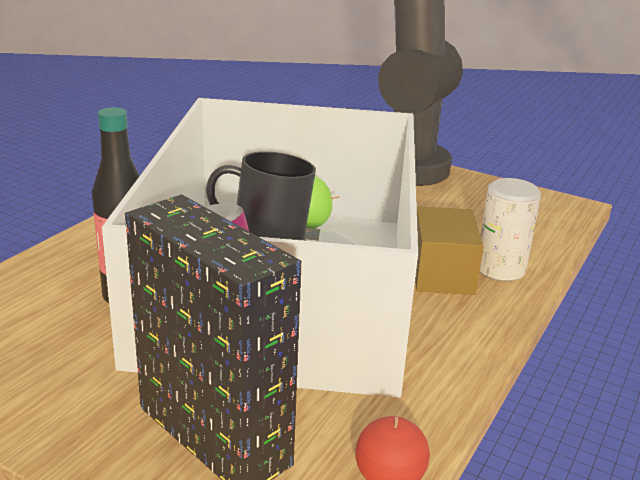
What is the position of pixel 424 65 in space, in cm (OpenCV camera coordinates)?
(15.9, -26.5, 119.0)

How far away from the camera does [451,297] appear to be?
98.3 centimetres

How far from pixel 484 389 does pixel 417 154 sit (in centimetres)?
54.5

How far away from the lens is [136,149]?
3.172m

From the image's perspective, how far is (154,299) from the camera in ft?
2.236

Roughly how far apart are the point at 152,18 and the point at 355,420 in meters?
3.870

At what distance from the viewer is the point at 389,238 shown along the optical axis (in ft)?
3.639

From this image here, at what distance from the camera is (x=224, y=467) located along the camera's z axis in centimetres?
68.4

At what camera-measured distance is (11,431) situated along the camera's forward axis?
2.421 feet

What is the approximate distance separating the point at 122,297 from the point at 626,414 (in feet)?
4.793

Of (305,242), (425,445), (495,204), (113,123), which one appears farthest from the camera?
(495,204)

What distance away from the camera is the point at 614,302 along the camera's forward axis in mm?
2298

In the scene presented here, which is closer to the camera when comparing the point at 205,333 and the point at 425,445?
the point at 205,333

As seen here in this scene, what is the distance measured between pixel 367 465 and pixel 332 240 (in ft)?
1.166

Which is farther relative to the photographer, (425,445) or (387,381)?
(387,381)

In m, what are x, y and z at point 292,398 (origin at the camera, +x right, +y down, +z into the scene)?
(-0.024, 0.136, 0.674)

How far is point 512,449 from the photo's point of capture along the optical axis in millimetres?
1734
